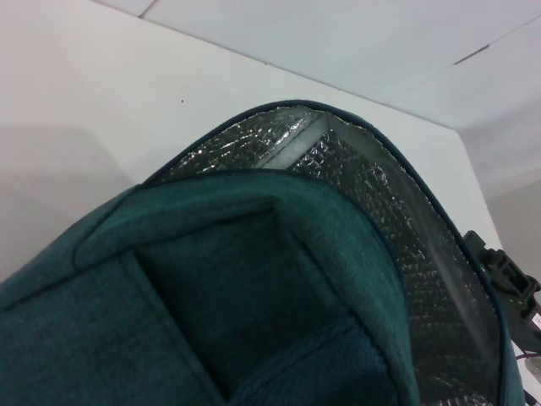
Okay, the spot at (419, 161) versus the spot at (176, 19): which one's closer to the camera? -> the spot at (176, 19)
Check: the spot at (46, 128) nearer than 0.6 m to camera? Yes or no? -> yes
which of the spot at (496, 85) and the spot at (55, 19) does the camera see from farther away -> My answer is the spot at (496, 85).
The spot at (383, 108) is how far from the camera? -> Its depth is about 0.733 m.
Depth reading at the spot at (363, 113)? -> Roughly 0.679 m from the viewpoint.
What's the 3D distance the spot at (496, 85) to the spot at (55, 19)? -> Somewhere around 0.599 m.
